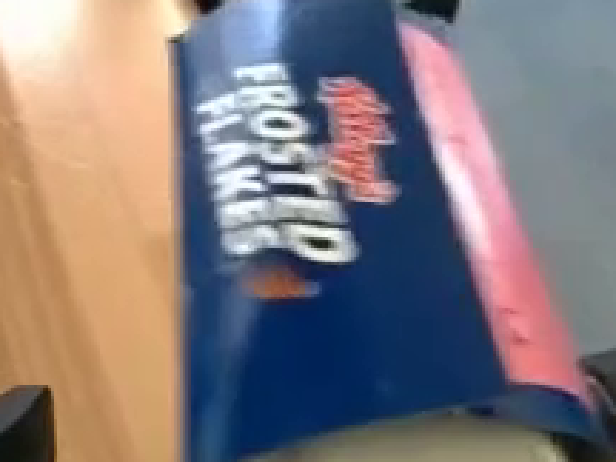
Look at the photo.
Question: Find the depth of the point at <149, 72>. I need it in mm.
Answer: 314 mm.

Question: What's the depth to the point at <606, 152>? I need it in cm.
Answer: 153.7 cm.

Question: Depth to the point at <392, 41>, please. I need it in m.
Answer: 0.108 m.

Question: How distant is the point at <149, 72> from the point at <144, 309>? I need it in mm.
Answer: 102 mm.

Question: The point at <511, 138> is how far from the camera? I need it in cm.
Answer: 154.8 cm.

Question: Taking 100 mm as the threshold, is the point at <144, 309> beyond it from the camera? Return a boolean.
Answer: True

